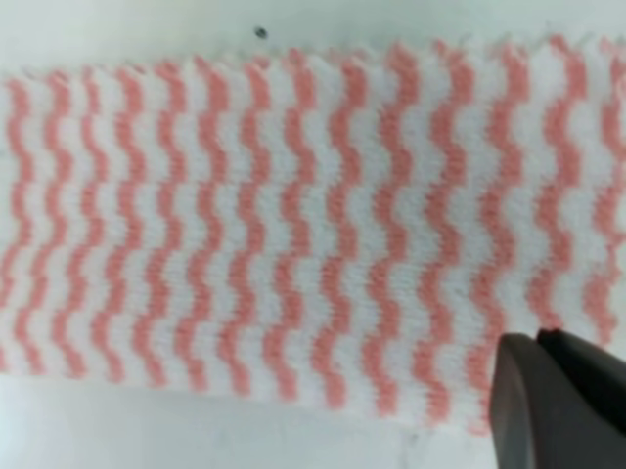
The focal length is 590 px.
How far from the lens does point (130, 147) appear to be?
18.9cm

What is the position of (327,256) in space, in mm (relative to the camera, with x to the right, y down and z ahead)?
(7, 1, 174)

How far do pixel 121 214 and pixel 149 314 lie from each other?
0.108 feet

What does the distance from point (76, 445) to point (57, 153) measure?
0.096 meters

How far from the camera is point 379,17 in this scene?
174mm

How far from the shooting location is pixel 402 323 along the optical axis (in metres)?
0.168

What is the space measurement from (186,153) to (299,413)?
0.086 m

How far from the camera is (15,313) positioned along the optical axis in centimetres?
20.5

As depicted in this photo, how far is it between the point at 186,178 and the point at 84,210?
3.7 cm

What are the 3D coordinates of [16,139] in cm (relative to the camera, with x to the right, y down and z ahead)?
(-9.6, -3.8, 20.2)

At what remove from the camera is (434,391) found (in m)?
0.166

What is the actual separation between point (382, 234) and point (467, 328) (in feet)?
0.114

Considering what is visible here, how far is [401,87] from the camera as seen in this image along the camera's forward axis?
0.170 metres

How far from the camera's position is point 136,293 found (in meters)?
0.188

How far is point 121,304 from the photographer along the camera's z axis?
19.0 cm

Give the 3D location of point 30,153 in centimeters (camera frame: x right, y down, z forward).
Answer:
(-9.0, -3.3, 19.9)

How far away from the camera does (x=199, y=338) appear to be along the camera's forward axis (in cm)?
18.2

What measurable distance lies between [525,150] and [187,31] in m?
0.110

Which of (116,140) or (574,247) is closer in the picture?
(574,247)
